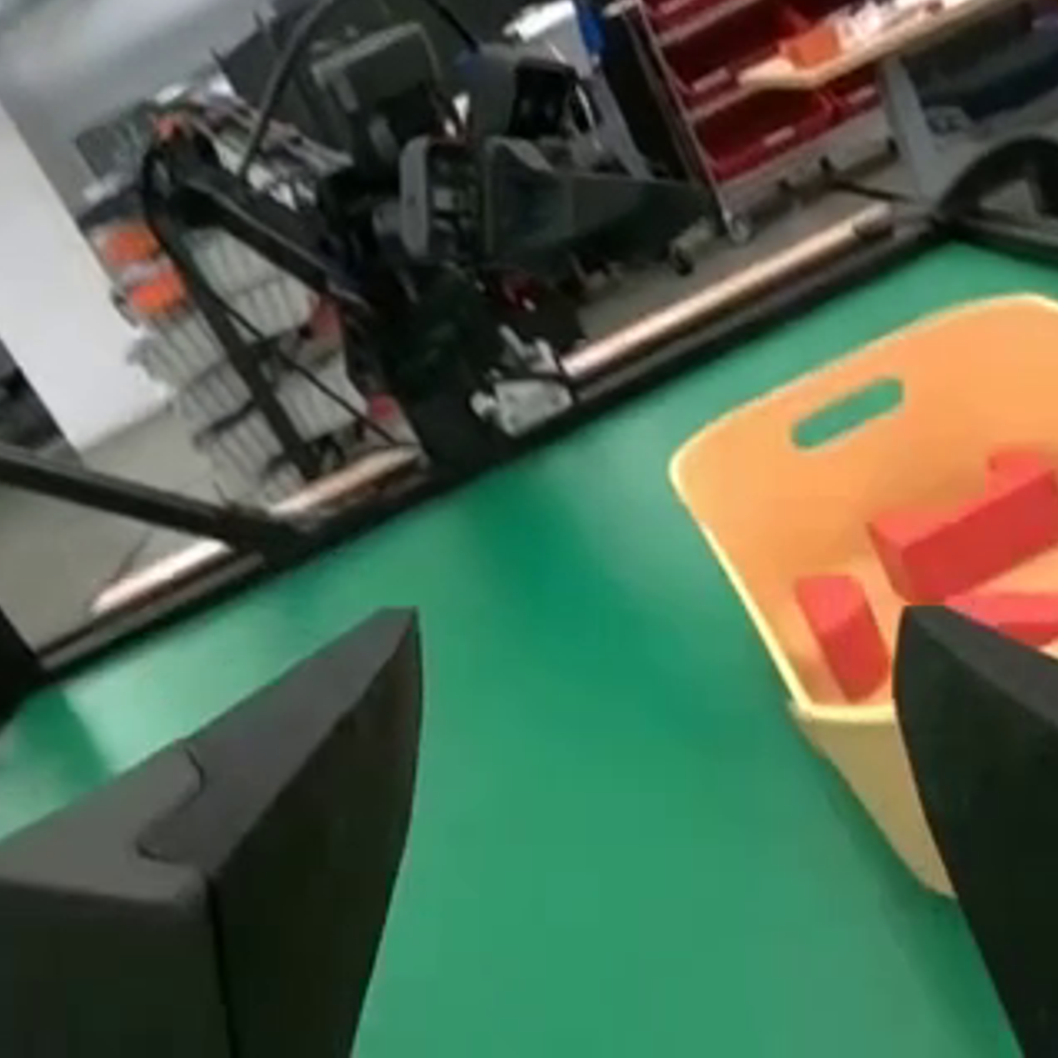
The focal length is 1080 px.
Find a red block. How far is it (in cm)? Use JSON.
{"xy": [949, 547], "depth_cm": 36.5}
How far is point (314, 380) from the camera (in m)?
2.612
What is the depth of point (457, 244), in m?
0.527
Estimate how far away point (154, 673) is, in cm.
67.4
